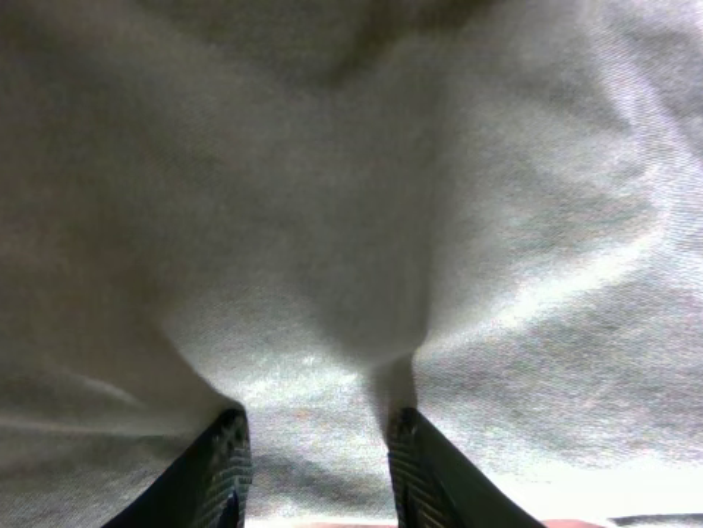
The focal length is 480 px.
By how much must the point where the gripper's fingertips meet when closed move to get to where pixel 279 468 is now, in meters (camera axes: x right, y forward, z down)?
(-0.008, 0.005, 0.010)

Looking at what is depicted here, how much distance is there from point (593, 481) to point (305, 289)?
9.9 centimetres

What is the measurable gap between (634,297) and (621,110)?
4.6 cm

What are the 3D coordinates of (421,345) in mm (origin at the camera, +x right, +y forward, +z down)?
(14, 95, 16)

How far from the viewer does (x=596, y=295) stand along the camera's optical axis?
4.19 inches

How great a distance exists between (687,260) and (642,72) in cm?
5.2

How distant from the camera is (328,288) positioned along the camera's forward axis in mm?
83

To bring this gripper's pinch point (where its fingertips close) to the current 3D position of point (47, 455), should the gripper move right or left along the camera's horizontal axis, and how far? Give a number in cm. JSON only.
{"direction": "left", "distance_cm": 4.9}

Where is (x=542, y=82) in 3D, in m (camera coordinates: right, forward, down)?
(0.030, 0.076, -0.028)

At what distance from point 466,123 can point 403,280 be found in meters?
0.029

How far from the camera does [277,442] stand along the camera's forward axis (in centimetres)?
9.7

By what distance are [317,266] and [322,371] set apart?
2.1cm

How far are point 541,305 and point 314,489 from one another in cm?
6.3

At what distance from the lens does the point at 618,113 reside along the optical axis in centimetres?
8.5

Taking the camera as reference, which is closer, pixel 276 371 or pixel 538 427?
pixel 276 371

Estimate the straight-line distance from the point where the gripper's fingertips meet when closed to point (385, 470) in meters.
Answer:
0.023

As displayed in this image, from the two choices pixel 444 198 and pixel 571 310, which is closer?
pixel 444 198

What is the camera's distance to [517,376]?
4.35 inches

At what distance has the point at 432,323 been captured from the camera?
0.096 metres

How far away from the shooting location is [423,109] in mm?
73

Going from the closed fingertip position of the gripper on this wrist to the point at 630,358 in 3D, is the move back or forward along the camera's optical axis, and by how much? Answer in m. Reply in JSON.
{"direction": "forward", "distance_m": 0.023}

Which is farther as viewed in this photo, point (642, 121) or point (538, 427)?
point (538, 427)

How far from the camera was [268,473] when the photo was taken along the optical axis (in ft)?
0.327

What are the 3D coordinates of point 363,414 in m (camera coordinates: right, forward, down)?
(0.002, 0.101, 0.032)

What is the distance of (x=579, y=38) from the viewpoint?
0.241ft
